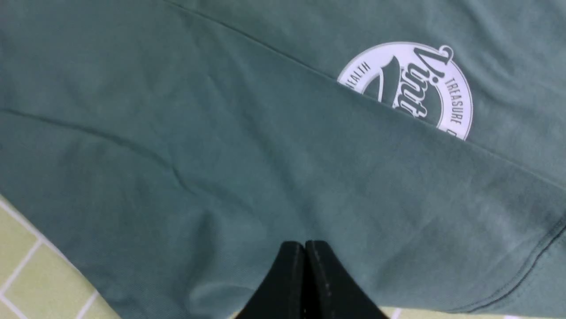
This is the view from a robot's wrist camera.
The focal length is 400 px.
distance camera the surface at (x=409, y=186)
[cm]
23.3

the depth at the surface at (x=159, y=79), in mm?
257

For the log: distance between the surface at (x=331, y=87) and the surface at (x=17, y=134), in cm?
20.2

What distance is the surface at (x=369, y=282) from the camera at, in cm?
22.3

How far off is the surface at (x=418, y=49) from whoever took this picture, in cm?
25.1

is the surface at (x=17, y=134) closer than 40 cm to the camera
yes

